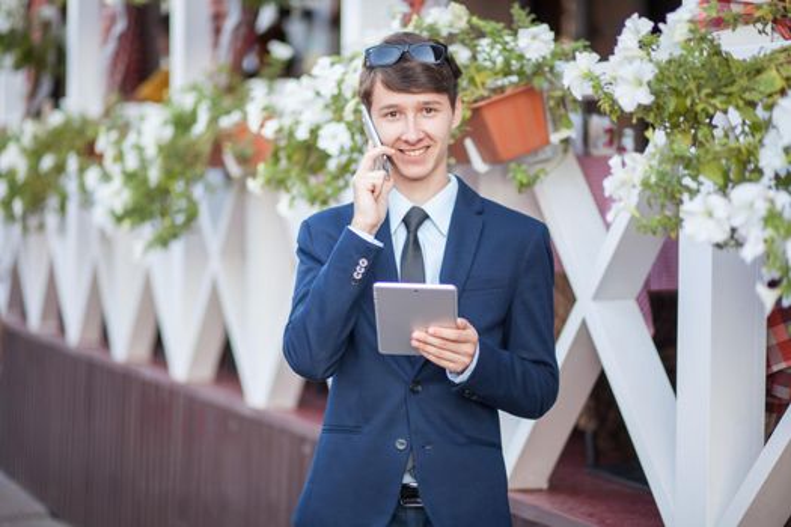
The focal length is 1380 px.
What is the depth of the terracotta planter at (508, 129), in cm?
333.2
